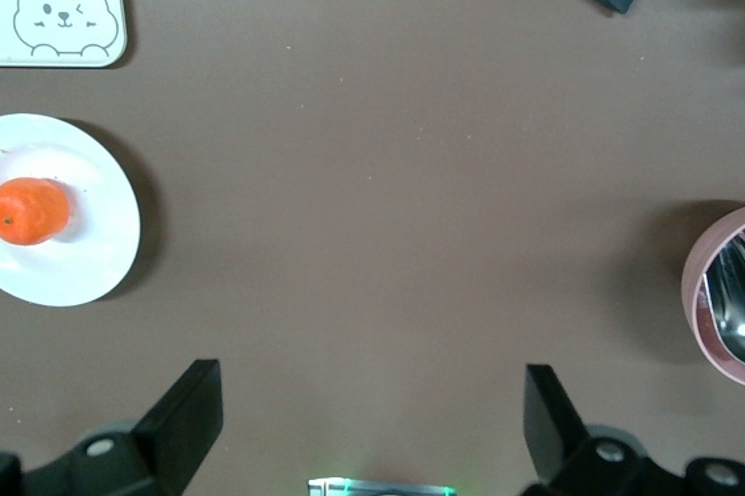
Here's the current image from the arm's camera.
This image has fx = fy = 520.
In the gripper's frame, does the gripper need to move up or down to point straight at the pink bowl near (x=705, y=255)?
down
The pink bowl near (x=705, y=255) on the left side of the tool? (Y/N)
N
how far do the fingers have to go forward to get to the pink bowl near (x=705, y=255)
~12.6 in
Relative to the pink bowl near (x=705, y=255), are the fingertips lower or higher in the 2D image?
lower
